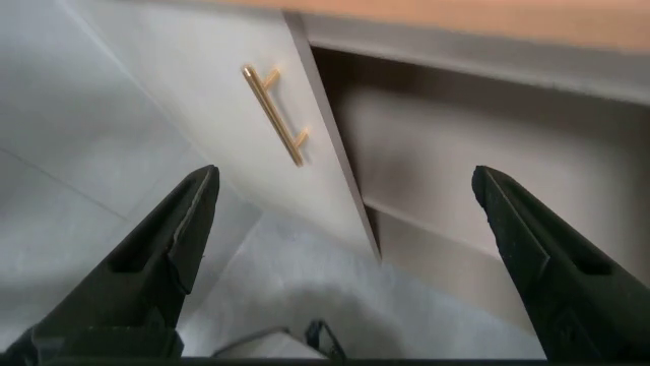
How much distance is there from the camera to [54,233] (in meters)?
0.583

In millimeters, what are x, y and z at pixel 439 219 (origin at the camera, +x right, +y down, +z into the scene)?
(165, 53, 476)

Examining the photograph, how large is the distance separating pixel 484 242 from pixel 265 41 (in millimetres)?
372

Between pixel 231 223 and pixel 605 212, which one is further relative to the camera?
pixel 231 223

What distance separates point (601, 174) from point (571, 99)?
13.9 centimetres

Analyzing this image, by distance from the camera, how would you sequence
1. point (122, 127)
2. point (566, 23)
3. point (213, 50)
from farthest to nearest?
point (122, 127)
point (213, 50)
point (566, 23)

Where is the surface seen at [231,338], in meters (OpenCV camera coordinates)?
(-0.252, 0.422, 0.896)

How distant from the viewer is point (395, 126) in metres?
0.575

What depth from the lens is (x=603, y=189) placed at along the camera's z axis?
17.26 inches

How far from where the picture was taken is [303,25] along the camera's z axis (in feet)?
0.857

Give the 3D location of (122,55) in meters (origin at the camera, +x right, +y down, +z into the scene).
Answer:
(-0.322, -0.203, 0.527)

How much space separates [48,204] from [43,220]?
2.8cm

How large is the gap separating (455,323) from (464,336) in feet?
0.099

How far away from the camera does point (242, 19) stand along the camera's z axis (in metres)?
0.270

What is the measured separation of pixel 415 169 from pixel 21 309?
2.378 feet

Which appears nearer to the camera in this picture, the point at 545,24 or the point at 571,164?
the point at 545,24

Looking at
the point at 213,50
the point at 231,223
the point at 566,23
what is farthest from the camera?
the point at 231,223

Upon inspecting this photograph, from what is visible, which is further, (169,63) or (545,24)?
(169,63)

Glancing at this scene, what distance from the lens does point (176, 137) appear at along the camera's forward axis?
2.348 feet

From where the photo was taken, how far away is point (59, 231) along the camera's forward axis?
0.588m

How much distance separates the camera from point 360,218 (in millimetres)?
546

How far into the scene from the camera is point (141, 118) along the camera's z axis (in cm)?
64.0

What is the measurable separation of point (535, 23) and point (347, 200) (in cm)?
38.2
